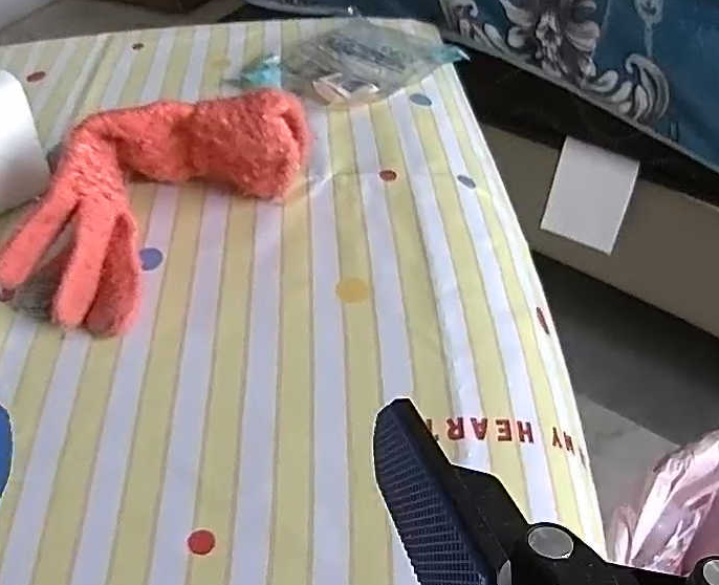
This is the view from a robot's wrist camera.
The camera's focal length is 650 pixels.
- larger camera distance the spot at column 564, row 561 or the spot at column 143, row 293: The spot at column 143, row 293.
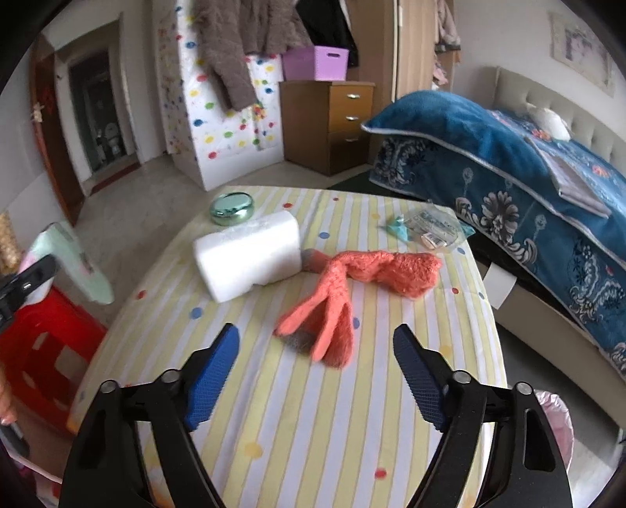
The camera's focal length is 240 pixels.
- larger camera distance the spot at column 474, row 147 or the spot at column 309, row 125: The spot at column 309, row 125.
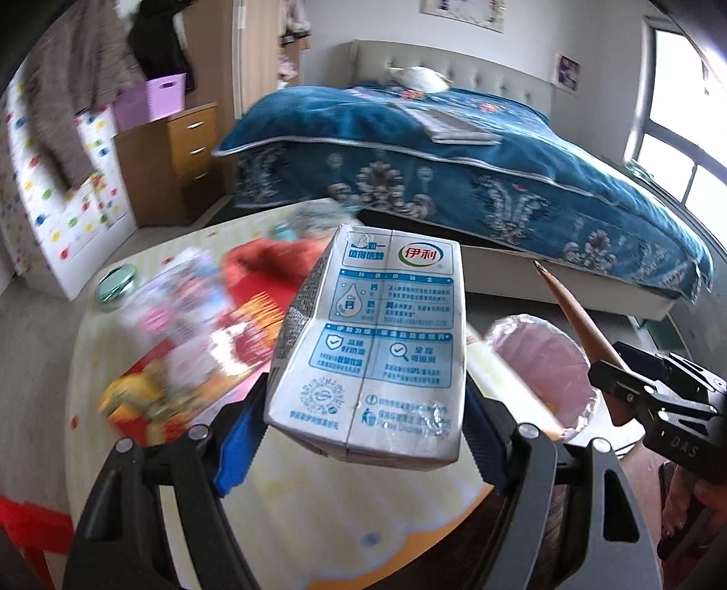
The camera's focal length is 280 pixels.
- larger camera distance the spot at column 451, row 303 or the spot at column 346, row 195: The spot at column 346, row 195.
